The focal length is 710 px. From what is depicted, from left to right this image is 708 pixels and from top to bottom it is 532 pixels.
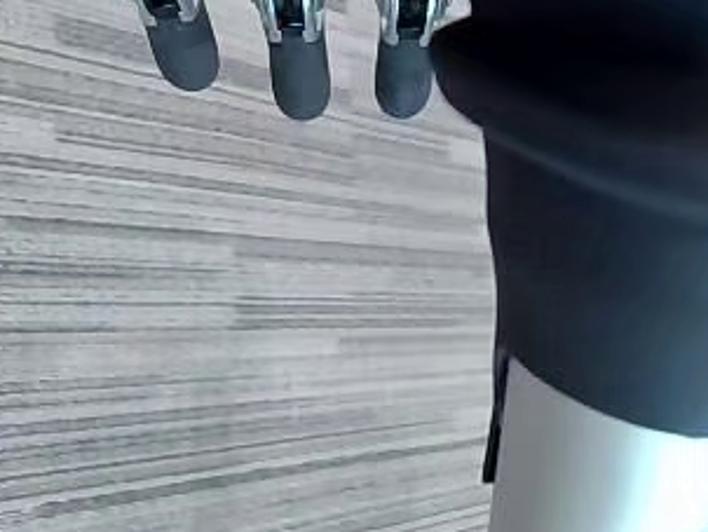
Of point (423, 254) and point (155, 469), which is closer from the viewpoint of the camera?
point (155, 469)

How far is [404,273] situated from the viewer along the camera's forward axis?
0.84m

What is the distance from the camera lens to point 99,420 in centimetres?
62.6

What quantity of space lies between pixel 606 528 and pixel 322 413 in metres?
0.69

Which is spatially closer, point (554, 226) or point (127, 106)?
point (554, 226)

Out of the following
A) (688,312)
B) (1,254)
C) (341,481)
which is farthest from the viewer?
(341,481)

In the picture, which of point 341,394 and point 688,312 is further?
point 341,394

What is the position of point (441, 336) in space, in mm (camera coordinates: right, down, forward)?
(109, 85, 868)

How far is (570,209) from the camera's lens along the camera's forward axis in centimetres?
6.6

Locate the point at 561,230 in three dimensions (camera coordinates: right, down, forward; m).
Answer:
(0.021, -0.004, 0.069)

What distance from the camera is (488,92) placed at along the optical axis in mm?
66

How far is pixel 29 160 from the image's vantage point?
61.1cm

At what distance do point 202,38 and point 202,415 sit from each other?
55.7 cm

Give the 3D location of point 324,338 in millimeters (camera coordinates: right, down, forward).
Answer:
(-29, 75, 767)

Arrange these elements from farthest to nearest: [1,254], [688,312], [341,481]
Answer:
[341,481], [1,254], [688,312]

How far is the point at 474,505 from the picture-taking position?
2.851 ft

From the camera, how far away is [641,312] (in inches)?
2.70

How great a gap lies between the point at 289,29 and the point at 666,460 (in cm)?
12.1

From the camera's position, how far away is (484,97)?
67 millimetres

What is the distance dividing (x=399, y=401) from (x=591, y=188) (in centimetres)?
77.1

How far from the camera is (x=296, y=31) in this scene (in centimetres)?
15.9

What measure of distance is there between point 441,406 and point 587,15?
824mm

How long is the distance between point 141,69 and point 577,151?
67.5 cm
